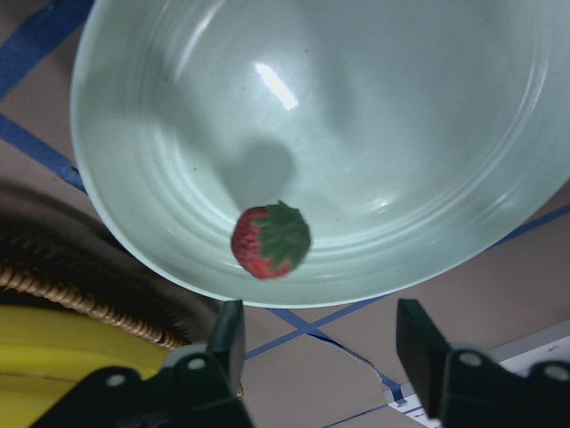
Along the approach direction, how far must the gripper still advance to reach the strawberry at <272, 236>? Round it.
Approx. 0.01 meters
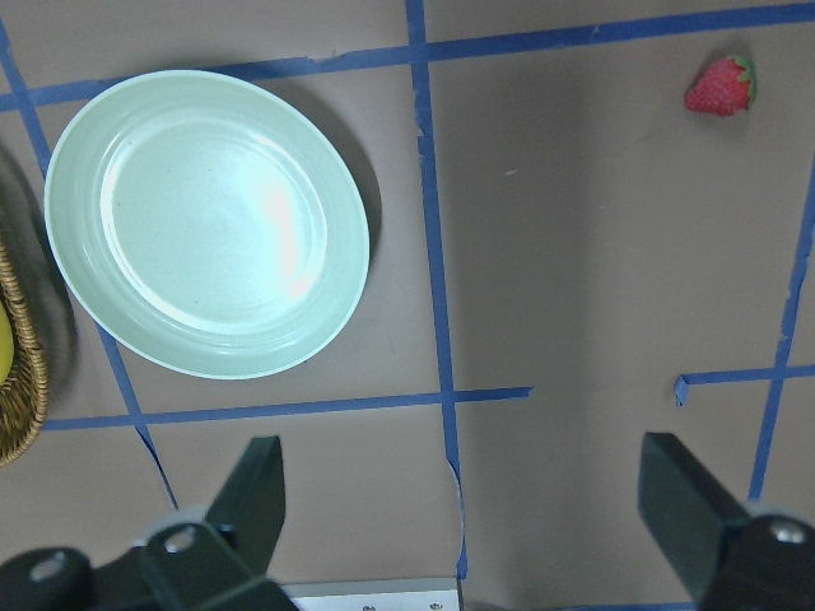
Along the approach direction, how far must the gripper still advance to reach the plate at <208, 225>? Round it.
Approx. 0.23 meters
